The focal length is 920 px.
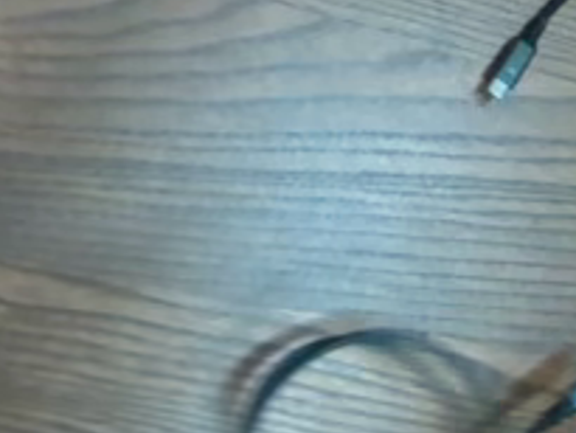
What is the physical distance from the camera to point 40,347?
0.358 m

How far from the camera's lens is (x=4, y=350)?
357 mm

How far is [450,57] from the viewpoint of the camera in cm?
38.2

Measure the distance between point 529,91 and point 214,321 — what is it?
16.4 centimetres

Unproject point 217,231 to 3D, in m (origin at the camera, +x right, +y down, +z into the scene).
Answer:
(-0.026, 0.006, 0.368)

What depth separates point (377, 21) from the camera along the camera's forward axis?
1.240 feet

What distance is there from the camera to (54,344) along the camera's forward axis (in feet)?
1.177

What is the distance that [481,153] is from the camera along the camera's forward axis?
0.384 metres

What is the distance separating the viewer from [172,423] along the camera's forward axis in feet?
1.195

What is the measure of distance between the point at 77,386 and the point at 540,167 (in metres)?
0.206

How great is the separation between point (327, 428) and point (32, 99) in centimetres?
16.9

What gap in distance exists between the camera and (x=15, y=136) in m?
0.358

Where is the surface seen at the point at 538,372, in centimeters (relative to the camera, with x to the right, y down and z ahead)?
(10.8, 6.8, 38.6)

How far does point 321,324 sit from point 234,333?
34mm

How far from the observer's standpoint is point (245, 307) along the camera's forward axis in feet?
1.209

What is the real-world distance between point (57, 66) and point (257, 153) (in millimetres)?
80

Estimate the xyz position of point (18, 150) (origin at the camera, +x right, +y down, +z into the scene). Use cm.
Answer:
(-9.7, -2.5, 35.8)

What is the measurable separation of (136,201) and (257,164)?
4.8cm
